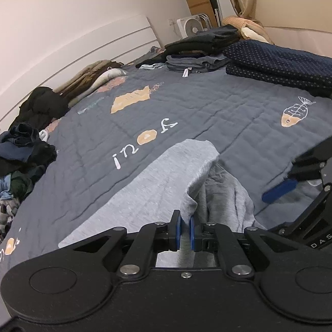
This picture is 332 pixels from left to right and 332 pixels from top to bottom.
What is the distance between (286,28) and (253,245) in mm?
1625

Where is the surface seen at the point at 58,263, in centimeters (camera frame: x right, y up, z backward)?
(-4.4, -3.8, -6.1)

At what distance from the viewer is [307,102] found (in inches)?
14.06

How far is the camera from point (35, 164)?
622 millimetres

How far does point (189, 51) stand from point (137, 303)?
923 mm

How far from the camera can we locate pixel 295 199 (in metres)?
0.228

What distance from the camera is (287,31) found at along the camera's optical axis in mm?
949

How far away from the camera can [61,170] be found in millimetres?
566

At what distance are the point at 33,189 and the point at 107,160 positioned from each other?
0.369 m

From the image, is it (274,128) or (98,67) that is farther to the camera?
(98,67)

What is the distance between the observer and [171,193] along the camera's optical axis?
0.960 feet

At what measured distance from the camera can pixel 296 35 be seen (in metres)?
0.912

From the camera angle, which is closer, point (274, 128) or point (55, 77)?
point (274, 128)

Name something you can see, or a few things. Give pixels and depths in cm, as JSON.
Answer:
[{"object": "light grey cotton T-shirt", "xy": [156, 184], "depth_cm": 32.1}, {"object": "folded navy dotted blanket", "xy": [294, 66], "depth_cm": 39.0}, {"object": "grey quilted bedspread", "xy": [232, 107], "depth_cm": 45.9}]

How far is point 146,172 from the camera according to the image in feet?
1.149

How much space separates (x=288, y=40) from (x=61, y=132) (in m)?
1.653

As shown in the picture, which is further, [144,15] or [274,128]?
[144,15]

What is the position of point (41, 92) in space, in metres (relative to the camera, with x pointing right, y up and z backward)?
(-0.961, 0.555, -1.151)
